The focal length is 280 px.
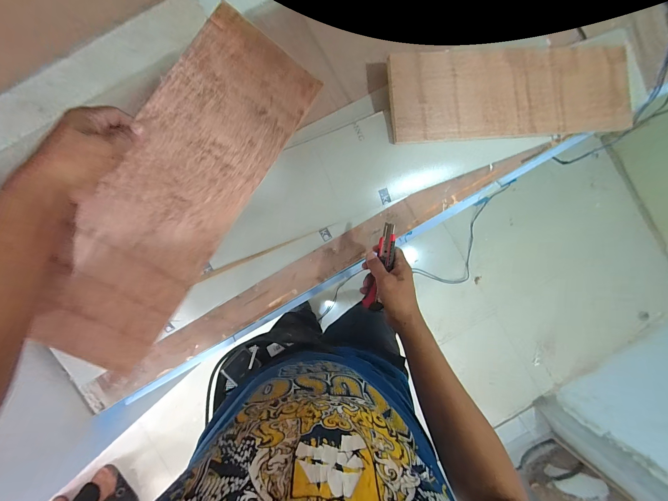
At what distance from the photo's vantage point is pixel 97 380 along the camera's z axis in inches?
23.62

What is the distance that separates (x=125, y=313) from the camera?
37.4cm

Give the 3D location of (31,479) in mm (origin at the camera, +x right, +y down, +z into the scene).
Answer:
(-512, 387, 476)

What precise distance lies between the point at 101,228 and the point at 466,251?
1466 millimetres

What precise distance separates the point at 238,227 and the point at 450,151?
17.72 inches

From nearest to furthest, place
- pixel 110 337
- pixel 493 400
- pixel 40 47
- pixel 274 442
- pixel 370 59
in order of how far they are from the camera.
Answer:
1. pixel 274 442
2. pixel 110 337
3. pixel 40 47
4. pixel 370 59
5. pixel 493 400

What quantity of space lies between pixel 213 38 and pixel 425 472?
568 millimetres

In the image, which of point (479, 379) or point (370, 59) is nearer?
point (370, 59)

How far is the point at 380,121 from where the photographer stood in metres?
0.564

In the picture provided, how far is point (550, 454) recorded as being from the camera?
54.86 inches

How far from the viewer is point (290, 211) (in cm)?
58.0

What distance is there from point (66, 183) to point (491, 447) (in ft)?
1.883

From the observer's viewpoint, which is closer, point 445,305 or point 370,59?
point 370,59

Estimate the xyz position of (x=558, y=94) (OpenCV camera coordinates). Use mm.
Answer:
(449, -311, 561)

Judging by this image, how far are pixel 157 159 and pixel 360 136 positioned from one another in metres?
0.361

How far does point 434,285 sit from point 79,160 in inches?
57.76

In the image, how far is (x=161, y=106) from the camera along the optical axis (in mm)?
368

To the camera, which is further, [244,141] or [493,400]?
[493,400]

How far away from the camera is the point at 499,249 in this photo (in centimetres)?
143.9

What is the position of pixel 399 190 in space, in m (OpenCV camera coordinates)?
(0.136, -0.124, 0.584)

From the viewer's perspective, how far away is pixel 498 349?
4.828 feet

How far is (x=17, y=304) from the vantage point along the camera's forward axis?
275mm

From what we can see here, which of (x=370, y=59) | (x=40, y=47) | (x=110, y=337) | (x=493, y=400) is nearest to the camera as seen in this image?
(x=110, y=337)
